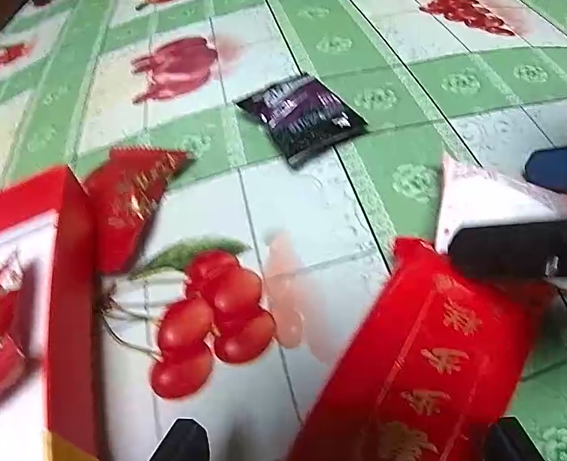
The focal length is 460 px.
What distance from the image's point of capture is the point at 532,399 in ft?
0.424

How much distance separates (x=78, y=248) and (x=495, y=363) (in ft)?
0.518

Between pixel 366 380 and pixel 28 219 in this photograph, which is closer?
pixel 366 380

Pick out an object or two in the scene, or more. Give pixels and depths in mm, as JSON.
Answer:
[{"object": "small red packet", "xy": [135, 192], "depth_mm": 200}, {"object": "long red packet", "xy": [412, 402], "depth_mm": 123}, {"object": "black-and-purple packet", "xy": [304, 117], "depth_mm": 220}, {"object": "red box", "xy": [70, 290], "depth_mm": 154}, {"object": "pink packet", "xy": [481, 201], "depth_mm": 166}]

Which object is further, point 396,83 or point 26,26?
point 26,26

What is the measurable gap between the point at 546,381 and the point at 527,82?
0.184 meters

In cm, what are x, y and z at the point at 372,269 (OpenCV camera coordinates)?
(3.3, 1.4, 17.2)

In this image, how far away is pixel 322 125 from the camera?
21.7 centimetres

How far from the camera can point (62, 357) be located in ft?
0.435

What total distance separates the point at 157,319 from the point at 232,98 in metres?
0.142

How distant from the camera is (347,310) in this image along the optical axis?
16.3 centimetres

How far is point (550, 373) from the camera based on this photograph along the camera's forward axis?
13.4 centimetres

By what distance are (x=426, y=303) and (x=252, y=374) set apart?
6.3cm

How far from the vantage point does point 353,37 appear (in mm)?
288

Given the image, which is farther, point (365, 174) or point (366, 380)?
point (365, 174)

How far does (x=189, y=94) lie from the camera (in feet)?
0.896

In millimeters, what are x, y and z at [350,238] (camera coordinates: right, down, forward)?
(27, 3, 183)

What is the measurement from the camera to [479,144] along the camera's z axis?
0.207 meters
